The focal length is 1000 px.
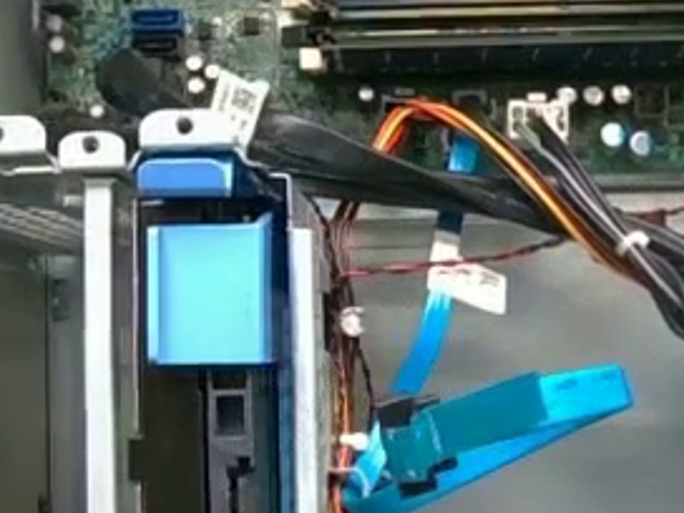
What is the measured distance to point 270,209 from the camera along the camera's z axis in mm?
204

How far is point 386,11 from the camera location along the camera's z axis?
0.325 metres

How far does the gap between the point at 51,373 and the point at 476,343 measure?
0.145 m

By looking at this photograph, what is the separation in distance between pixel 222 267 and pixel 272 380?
0.087 feet

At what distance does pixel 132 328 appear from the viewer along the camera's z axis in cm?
19.9

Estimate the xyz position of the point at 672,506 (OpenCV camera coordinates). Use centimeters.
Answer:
(11.4, 8.6, 33.3)

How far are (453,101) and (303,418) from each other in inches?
5.76

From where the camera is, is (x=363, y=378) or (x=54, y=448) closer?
(x=363, y=378)

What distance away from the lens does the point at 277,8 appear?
1.111 feet

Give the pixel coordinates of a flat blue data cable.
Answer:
[484, 426]

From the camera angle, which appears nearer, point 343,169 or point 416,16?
point 343,169

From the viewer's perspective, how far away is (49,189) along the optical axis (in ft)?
0.727

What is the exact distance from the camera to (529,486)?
1.107 ft

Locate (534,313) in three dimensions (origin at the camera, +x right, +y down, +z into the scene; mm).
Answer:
(67, 20, 343)

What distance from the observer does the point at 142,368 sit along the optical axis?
7.61 inches

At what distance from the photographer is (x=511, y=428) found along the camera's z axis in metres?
0.144

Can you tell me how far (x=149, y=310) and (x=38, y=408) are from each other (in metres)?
0.164

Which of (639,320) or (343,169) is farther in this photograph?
(639,320)
